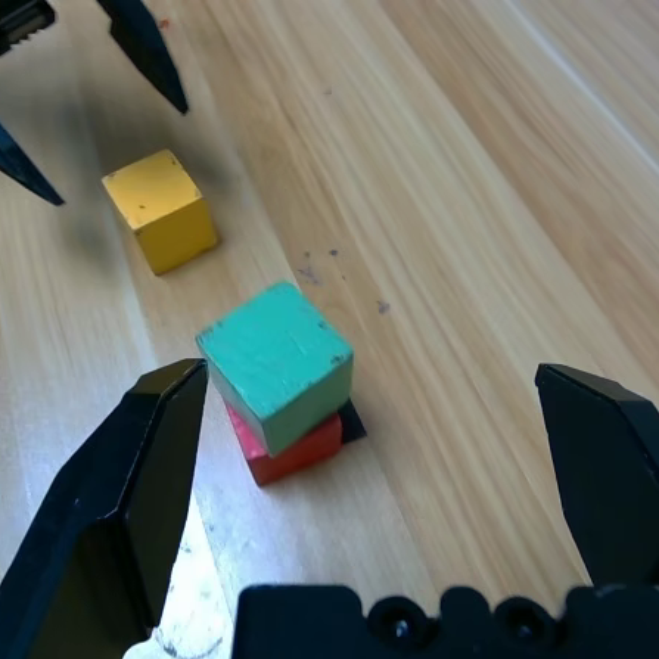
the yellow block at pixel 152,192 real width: 0.038 m.
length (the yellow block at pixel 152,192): 0.055 m.
